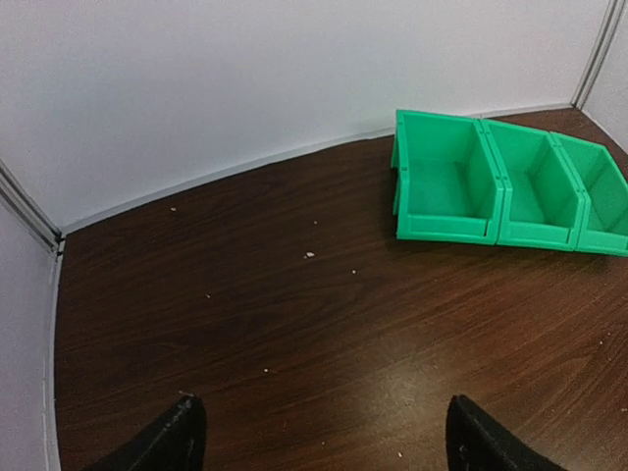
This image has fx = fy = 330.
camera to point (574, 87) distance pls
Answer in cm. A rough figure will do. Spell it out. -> fifty-nine centimetres
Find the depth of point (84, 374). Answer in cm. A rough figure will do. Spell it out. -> thirty centimetres
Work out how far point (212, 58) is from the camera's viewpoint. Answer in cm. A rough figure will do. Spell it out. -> thirty-five centimetres
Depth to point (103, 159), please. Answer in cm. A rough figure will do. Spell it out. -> forty centimetres
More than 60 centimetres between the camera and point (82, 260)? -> no
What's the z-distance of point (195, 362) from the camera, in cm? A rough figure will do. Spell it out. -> thirty-one centimetres
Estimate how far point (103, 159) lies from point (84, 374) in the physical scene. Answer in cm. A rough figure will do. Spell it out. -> thirty centimetres
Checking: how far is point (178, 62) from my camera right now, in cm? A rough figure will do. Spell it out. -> thirty-four centimetres
